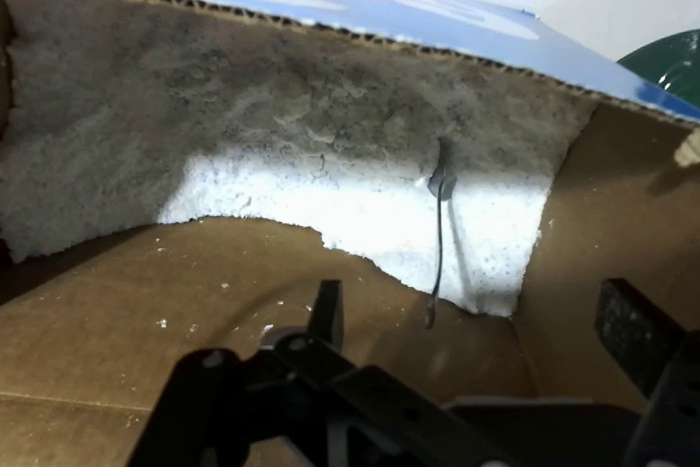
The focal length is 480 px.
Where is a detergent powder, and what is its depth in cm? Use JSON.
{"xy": [354, 194], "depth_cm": 31.8}
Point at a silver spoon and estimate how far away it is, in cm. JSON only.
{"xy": [440, 234], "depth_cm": 30.4}
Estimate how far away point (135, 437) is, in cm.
19.0
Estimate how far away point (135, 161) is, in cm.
29.0
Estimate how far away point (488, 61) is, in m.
0.125
